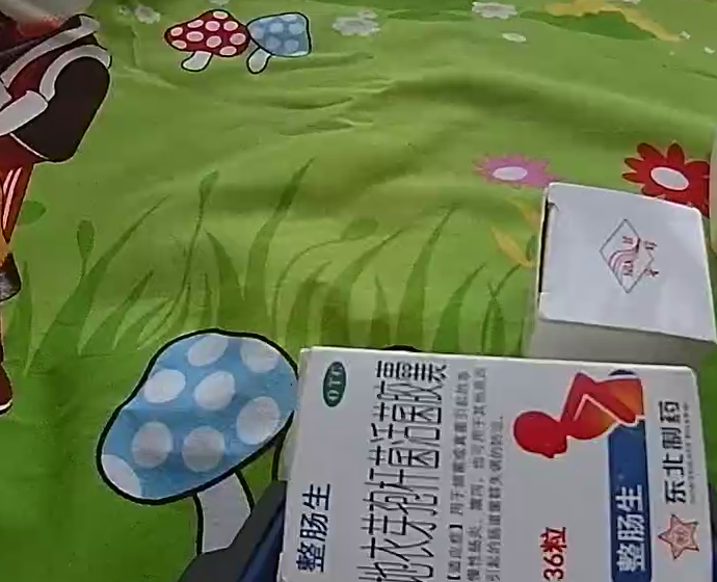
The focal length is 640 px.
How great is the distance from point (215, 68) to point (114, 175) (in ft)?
0.217

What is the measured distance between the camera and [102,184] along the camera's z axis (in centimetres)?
21.2

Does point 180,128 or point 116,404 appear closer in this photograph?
point 116,404

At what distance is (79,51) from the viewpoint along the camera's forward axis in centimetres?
23.6

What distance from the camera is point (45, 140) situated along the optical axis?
0.212 meters

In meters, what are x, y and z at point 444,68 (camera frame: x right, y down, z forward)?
(0.031, -0.087, 0.237)

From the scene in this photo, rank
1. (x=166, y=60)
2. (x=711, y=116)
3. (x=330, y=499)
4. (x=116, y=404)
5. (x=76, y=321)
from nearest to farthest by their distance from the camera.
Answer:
1. (x=330, y=499)
2. (x=116, y=404)
3. (x=76, y=321)
4. (x=711, y=116)
5. (x=166, y=60)

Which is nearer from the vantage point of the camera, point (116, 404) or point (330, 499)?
point (330, 499)

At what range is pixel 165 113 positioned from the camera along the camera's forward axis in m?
0.233

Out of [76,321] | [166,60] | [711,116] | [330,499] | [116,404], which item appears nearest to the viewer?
[330,499]

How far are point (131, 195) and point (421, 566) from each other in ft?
0.548

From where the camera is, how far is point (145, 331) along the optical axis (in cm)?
17.3

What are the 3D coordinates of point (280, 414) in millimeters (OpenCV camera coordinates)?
(-20, 29, 153)

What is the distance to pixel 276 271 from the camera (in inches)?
7.06

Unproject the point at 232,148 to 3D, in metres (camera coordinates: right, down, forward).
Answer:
(-0.046, -0.050, 0.221)

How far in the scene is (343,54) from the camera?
0.253 m

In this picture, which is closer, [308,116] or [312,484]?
[312,484]

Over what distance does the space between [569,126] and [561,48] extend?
0.055 metres

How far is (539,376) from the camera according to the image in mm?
98

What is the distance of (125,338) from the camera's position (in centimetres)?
17.2

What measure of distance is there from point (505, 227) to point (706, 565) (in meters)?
0.128

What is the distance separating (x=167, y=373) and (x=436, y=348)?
0.071 meters
